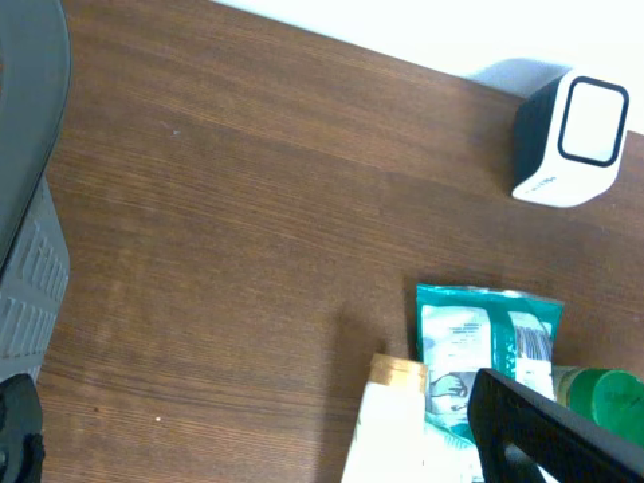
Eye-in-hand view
With respect to the gripper tips, the lateral displacement of the printed barcode at <531, 340> is 25.5 cm to the right.
The fingertips would draw even with the printed barcode at <531, 340> after a forward move of 25.2 cm.
